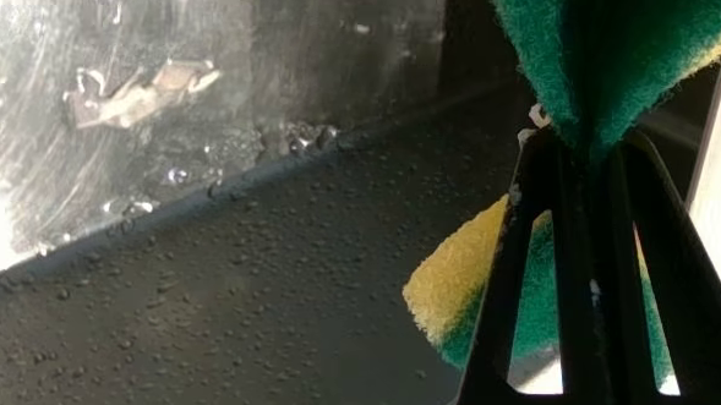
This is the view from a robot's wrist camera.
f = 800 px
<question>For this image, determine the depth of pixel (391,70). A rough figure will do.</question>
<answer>It's roughly 51 cm from the lens.</answer>
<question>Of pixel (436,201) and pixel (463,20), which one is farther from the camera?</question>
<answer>Pixel (463,20), I'd say.</answer>
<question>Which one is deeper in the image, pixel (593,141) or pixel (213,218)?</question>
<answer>I'd go with pixel (213,218).</answer>
